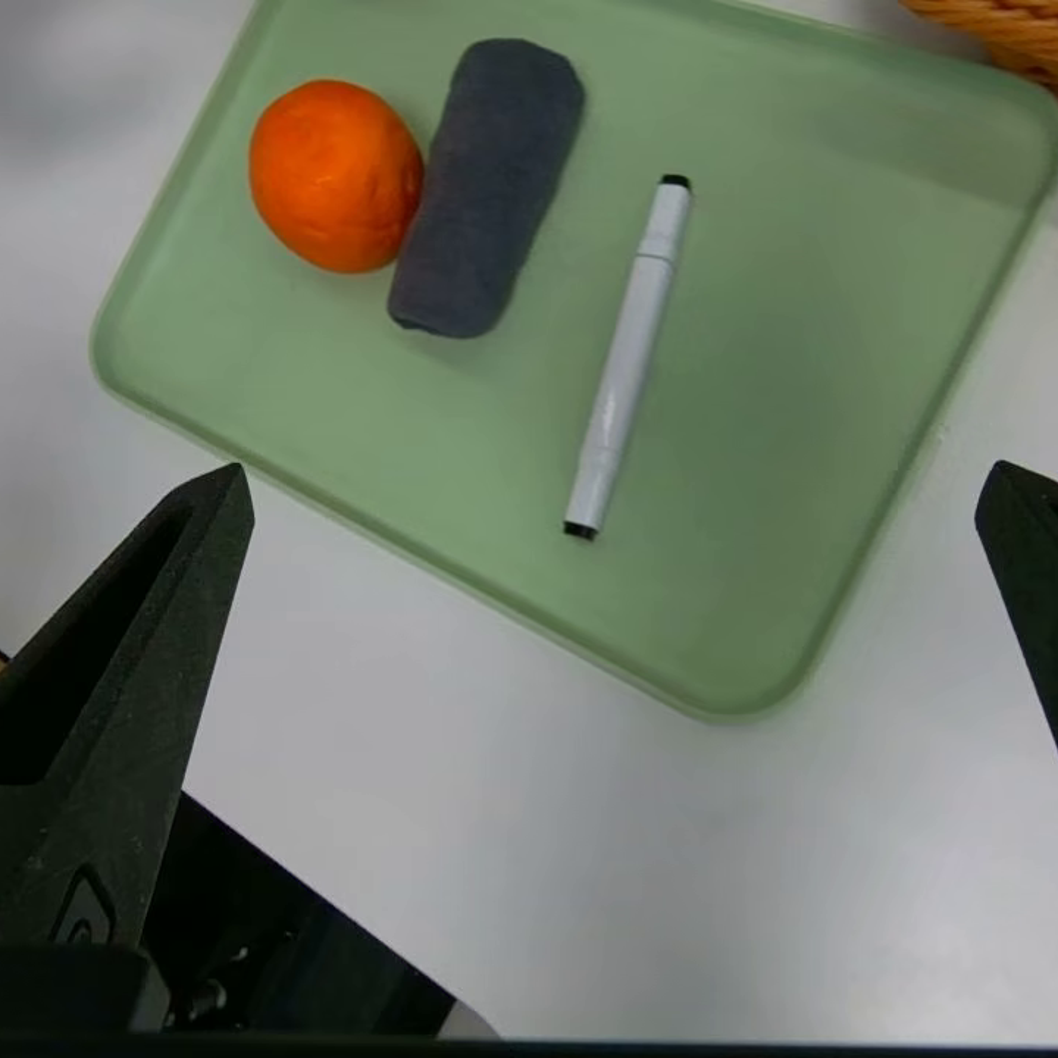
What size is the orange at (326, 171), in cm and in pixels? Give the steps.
True size ≈ 7.0 cm
Endpoints: (251, 140), (416, 208)
Size in pixels = √((416 - 251)² + (208 - 140)²) = 178 px
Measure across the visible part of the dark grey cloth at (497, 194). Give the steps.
True size ≈ 5.1 cm
Endpoints: (428, 172), (545, 209)
Size in pixels = √((545 - 428)² + (209 - 172)²) = 123 px
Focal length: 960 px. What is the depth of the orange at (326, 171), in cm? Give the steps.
Distance = focal length × true size / size in pixels = 960 × 7.0 / 178 = 37.8 cm
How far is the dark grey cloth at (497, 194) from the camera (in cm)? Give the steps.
Distance = focal length × true size / size in pixels = 960 × 5.1 / 123 = 39.8 cm
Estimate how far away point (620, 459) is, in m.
0.378
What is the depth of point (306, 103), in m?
0.377
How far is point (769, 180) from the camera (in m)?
0.386
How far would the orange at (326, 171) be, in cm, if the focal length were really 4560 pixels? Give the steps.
Distance = focal length × true size / size in pixels = 4560 × 7.0 / 178 = 179.3 cm
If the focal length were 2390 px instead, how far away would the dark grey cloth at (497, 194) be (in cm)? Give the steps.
Distance = focal length × true size / size in pixels = 2390 × 5.1 / 123 = 99.1 cm
